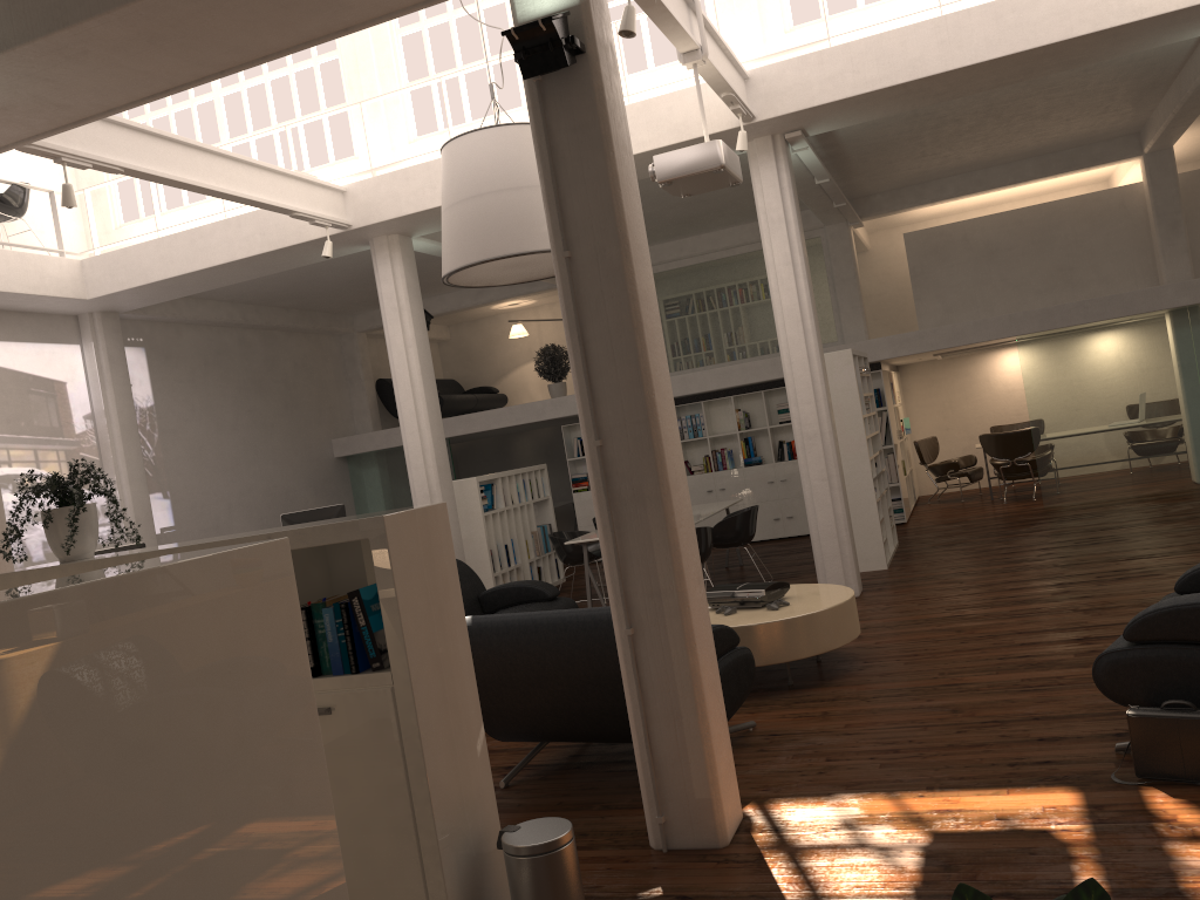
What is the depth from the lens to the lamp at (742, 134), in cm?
1000.0
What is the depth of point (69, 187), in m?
8.239
